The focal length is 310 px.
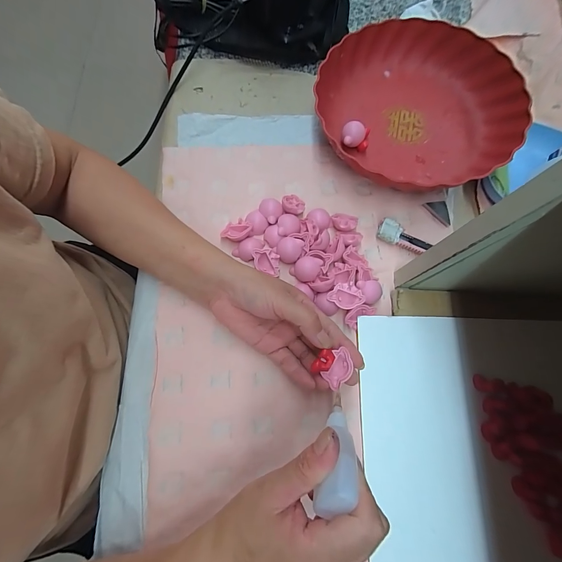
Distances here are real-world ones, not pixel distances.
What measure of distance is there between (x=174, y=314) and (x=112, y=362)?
7.2cm

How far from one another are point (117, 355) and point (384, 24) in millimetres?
520

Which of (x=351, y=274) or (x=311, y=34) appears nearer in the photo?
(x=351, y=274)

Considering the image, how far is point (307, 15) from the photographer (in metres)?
0.417

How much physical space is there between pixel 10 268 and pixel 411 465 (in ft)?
1.464

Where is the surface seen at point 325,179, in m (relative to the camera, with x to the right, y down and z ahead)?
(0.056, -0.129, 0.390)

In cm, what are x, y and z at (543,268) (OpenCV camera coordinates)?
(25.4, -1.2, 29.7)

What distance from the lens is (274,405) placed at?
1.014 ft

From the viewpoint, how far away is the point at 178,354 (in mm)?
313

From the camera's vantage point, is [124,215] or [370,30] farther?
[370,30]

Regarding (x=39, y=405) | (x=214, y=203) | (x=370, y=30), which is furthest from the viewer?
(x=370, y=30)

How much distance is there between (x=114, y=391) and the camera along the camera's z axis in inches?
11.72

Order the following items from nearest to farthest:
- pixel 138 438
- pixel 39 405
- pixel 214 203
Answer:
pixel 39 405 → pixel 138 438 → pixel 214 203

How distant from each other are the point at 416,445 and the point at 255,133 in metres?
0.443

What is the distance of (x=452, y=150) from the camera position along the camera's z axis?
15.58 inches

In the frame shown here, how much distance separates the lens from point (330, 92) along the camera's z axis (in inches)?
16.02

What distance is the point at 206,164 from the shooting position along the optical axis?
0.383m

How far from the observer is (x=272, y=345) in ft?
0.981

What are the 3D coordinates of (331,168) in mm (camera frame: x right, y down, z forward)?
(65, -146, 395)

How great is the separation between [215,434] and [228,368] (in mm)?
62

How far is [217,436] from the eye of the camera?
293mm

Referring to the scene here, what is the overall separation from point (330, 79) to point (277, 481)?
447 mm
